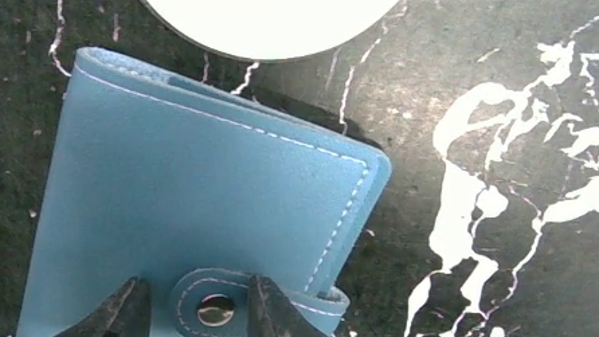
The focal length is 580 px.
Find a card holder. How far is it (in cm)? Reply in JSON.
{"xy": [210, 192], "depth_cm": 13.9}
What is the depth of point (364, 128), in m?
0.141
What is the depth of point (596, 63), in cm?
13.0
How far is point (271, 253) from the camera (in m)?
0.145
